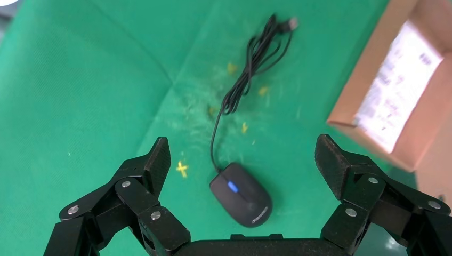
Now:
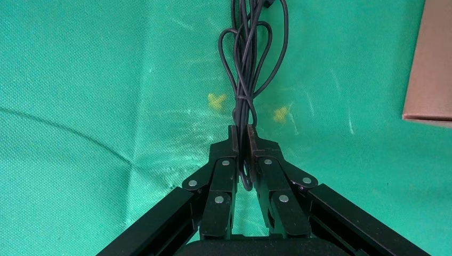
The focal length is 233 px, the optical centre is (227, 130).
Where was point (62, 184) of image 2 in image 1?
[129, 80]
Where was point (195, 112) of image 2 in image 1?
[218, 69]
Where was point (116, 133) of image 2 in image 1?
[171, 63]
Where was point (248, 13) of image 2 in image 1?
[266, 26]
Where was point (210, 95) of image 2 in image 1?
[229, 63]
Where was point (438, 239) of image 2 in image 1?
[325, 204]
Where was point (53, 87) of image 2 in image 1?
[148, 22]
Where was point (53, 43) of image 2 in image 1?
out of view
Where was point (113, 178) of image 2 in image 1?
[159, 89]
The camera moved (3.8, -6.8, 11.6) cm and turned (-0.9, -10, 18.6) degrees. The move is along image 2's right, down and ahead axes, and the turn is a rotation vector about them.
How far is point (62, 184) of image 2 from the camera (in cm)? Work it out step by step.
Match in image 1: (129, 80)
Lens distortion: small
With the camera's turn undone = (129, 80) rotated by (0.9, 10, -18.6) degrees = (163, 105)
Disparity in x = 163 - 62 = 101 px
Pixels from centre = 163 - 227 = -64 px
Depth = (focal length * move right - pixels from centre * move ahead) / disparity = (233 * 3.8 - (-64) * 11.6) / 101 = (885.4 - (-742.4)) / 101 = 1627.8 / 101 = 16.1 cm
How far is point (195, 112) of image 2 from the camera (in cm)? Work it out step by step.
Match in image 1: (218, 69)
Lens distortion: small
With the camera's turn undone = (218, 69) rotated by (0.9, 10, -18.6) degrees = (238, 65)
Disparity in y = 65 - 112 = -47 px
Pixels from centre = 65 - 130 = -65 px
Depth = (focal length * move down - pixels from centre * move ahead) / disparity = (233 * (-6.8) - (-65) * 11.6) / (-47) = (-1584.4 - (-754)) / (-47) = -830.4 / (-47) = 17.7 cm
